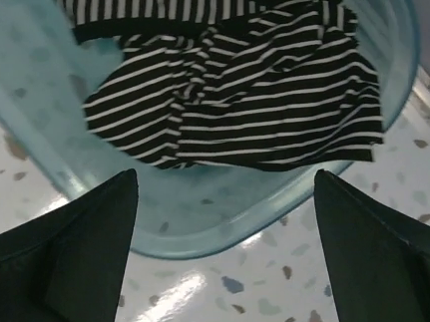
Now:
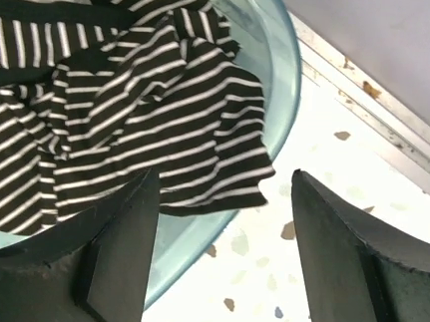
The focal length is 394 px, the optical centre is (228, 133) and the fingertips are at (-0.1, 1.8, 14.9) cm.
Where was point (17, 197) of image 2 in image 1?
[148, 128]
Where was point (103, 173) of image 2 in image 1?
[222, 124]
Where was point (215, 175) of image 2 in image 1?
[329, 138]
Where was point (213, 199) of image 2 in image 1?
[324, 153]
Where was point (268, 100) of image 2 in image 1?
[384, 85]
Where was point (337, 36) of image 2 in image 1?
out of view
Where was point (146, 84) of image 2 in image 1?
[279, 56]
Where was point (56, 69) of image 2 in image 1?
[206, 30]
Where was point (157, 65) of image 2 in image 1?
[294, 41]
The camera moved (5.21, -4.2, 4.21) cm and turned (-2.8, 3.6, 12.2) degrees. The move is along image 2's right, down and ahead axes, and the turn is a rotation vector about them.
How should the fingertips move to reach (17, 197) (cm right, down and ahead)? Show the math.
Same point in image 1: (148, 128)
Lens distortion: small
Without the rotation = (148, 128) rotated by (2.8, -3.6, -12.2) degrees = (121, 129)
Disparity in x = 121 - 17 = 104 px
Pixels from centre = 121 - 228 = -107 px
Depth = (focal length × move right - pixels from centre × move ahead) / disparity = (394 × 5.21 - (-107) × 4.21) / 104 = (2052.74 - (-450.47)) / 104 = 2503.21 / 104 = 24.1 cm
Right of the camera ≈ -13.1 cm
Down from the camera ≈ 4.0 cm
From the fingertips = (right, down, depth) - fingertips = (-13.1, 4.0, 24.1) - (-0.1, 1.8, 14.9) = (-13.0, 2.2, 9.2) cm
Would the fingertips close on that exact spot? no
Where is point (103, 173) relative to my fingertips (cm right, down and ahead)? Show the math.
Same point in image 1: (222, 124)
Lens distortion: small
Without the rotation = (222, 124) rotated by (2.8, -3.6, -12.2) degrees = (193, 109)
Disparity in x = 193 - 103 = 90 px
Pixels from centre = 193 - 228 = -35 px
Depth = (focal length × move right - pixels from centre × move ahead) / disparity = (394 × 5.21 - (-35) × 4.21) / 90 = (2052.74 - (-147.35)) / 90 = 2200.09 / 90 = 24.4 cm
Right of the camera = (x - centre x) × depth / focal length = (103 - 228) × 24.4 / 394 = -7.7 cm
Down from the camera = (y - centre y) × depth / focal length = (173 - 133) × 24.4 / 394 = 2.5 cm
From the fingertips = (right, down, depth) - fingertips = (-7.7, 2.5, 24.4) - (-0.1, 1.8, 14.9) = (-7.6, 0.7, 9.5) cm
Would the fingertips close on that exact spot? no
